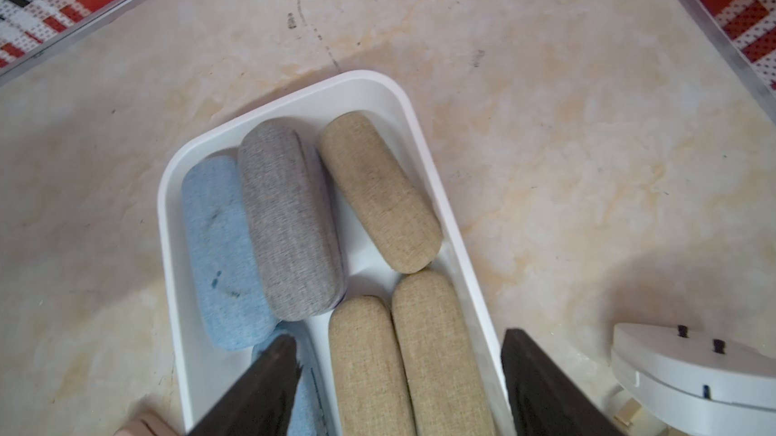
To grasp the slanted tan case located at (378,196), the gripper must open about 2.4 inches.
The white plastic tray located at (291,100) and the slanted tan case located at (378,196) sit about 4.5 inches from each other.
From the viewpoint of this photo, the slanted tan case located at (378,196) is 11.3 inches away.
